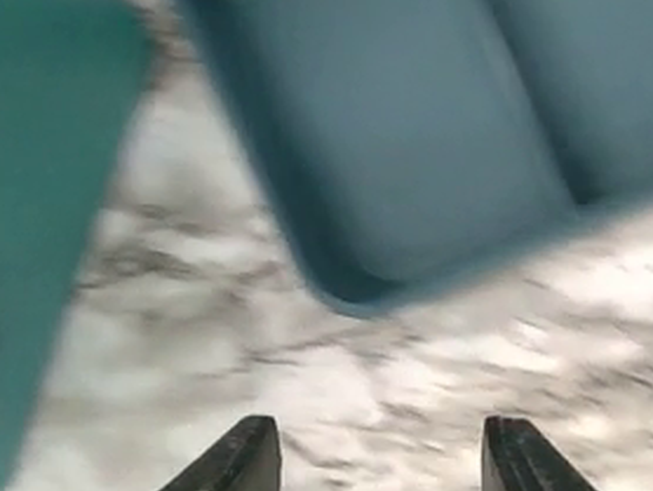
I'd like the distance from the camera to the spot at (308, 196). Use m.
About 0.280m.
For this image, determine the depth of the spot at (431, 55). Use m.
About 0.264m from the camera.
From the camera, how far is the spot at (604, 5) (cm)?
The spot at (604, 5) sits about 24.3cm away.
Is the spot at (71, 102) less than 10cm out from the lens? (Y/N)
N
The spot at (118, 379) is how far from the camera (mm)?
I'd say 331mm.
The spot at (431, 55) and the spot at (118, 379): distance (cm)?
I'd say 15.9cm.
